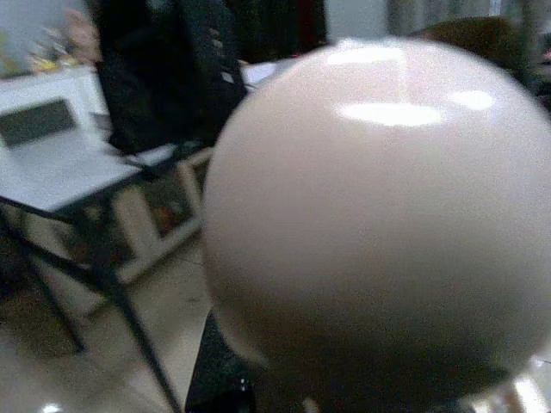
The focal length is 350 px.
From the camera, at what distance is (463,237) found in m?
0.067

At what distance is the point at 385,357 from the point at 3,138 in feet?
3.851

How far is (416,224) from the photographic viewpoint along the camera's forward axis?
6.6 centimetres

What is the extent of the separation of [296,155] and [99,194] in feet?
1.738

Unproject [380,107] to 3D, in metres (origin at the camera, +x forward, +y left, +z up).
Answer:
(0.071, -0.021, 0.020)

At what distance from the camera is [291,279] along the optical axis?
0.235 feet

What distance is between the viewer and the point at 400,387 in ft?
0.230

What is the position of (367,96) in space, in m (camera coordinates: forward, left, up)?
(0.073, -0.019, 0.023)

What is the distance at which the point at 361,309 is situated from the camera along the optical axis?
65 mm

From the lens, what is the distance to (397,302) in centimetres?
6.5

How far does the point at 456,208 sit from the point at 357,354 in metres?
0.035

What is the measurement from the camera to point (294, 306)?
73 mm

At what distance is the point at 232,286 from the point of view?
8.1cm

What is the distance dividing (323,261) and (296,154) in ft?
0.075

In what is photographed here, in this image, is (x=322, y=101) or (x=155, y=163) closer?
(x=322, y=101)

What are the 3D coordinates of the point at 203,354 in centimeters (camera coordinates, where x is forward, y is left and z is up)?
(9.0, 1.9, -3.8)

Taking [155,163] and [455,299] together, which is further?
[155,163]

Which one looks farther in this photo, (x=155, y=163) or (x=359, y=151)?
(x=155, y=163)

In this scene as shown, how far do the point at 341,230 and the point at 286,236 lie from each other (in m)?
0.012

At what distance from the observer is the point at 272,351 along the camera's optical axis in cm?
7.9
